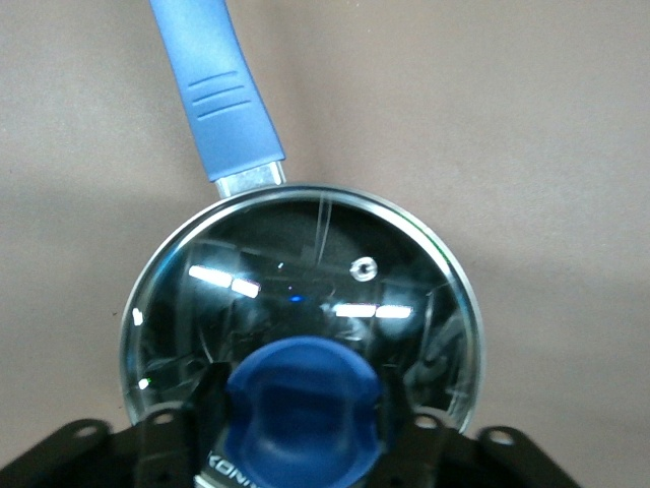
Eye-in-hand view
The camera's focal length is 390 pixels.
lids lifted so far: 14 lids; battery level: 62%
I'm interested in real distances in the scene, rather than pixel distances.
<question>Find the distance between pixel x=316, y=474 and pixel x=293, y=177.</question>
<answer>The vector from pixel x=316, y=474 to pixel x=293, y=177 has a length of 17.5 centimetres.</answer>
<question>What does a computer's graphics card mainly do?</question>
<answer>It mainly processes and renders images for display on a screen.</answer>
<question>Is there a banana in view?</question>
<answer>No, there is no banana in view.</answer>
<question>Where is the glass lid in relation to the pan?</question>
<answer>The glass lid is on top of the pan.</answer>
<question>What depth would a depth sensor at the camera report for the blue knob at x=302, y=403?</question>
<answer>Looking through the camera, the blue knob at x=302, y=403 is about 14.6 centimetres away.</answer>
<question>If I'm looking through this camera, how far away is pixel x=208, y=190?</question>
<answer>Pixel x=208, y=190 appears at a camera distance of 25.8 centimetres.</answer>
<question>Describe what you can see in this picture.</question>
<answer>A pan with a blue handle and a glass lid with a blue knob sits on a plain greyish-beige surface, with black gripper fingers at the bottom edge.</answer>
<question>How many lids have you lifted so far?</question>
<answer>14 lids</answer>
